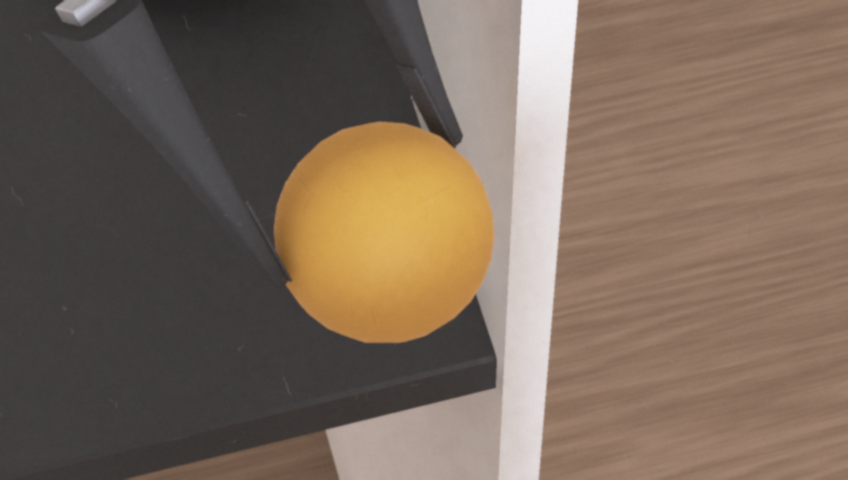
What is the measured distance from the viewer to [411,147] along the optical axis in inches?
32.85

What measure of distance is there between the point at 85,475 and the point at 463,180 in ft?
0.99

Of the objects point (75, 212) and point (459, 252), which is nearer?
point (459, 252)

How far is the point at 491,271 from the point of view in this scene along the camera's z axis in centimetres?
103.6

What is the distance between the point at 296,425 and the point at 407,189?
27.7cm

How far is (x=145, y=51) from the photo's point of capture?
0.78 m

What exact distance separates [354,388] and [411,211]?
25.8 cm

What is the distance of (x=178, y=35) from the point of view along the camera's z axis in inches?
45.94

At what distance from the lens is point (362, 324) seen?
0.84m

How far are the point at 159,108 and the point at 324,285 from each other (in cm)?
8.7

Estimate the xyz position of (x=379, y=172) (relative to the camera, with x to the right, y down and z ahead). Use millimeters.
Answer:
(-15, -23, 825)

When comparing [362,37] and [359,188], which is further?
[362,37]

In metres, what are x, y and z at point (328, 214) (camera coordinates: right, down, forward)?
(-0.032, -0.009, 0.824)

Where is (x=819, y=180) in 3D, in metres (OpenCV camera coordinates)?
(0.359, -0.054, 2.230)

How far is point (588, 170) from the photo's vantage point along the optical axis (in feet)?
7.34

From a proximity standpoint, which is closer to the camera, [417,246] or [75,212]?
[417,246]

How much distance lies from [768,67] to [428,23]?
4.232ft

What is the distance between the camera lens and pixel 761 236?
7.217ft

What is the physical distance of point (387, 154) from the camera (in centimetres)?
83.0

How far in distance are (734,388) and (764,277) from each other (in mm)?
116

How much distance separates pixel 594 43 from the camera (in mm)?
2310
